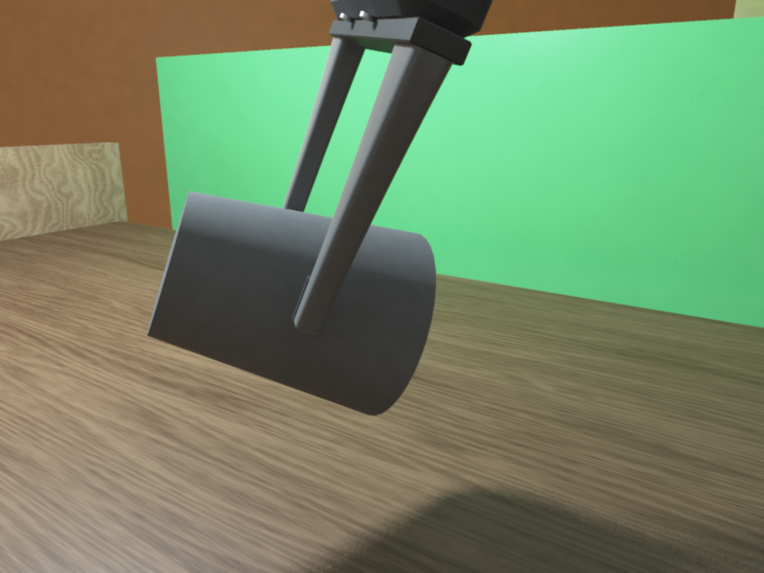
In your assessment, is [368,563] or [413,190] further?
[413,190]

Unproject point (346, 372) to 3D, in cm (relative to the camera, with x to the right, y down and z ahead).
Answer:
(-1.2, 2.9, 20.3)

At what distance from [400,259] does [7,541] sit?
196mm

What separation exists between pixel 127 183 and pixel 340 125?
5.877 ft

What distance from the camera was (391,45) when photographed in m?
0.169

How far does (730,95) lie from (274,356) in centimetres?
53.8

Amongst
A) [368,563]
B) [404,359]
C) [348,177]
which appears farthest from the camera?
[368,563]

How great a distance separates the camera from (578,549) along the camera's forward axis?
9.29 inches

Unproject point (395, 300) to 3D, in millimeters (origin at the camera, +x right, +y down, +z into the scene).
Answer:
(4, 5, 201)

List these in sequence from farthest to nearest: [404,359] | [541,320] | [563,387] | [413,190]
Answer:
[413,190] > [541,320] > [563,387] > [404,359]

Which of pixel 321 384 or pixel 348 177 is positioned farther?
pixel 321 384

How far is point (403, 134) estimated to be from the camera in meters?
0.151

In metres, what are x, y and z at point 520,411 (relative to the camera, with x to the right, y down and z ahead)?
(0.080, 0.073, 0.345)

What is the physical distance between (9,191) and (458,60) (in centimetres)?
82.4

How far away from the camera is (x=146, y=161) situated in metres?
2.299

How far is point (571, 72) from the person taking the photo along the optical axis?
61.7cm

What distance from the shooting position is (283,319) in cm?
19.3

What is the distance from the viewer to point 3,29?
6.832ft

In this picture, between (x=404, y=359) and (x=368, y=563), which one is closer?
(x=404, y=359)

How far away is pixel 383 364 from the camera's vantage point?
203 millimetres

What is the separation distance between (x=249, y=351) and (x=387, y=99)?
9.6 cm

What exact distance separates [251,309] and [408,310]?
5.3 cm

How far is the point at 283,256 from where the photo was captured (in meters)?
0.194
